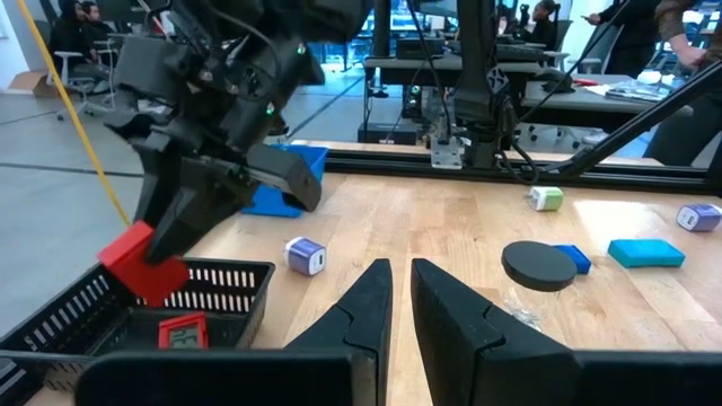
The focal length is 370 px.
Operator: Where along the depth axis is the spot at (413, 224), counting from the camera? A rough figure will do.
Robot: 0.48 metres
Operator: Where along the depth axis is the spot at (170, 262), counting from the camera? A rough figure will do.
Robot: 0.26 metres
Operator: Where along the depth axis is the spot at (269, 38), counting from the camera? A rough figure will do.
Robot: 0.27 metres
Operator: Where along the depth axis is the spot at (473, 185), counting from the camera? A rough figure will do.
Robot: 0.59 metres
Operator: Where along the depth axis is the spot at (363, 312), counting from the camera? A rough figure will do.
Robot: 0.07 metres
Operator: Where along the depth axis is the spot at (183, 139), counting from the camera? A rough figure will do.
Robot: 0.25 metres
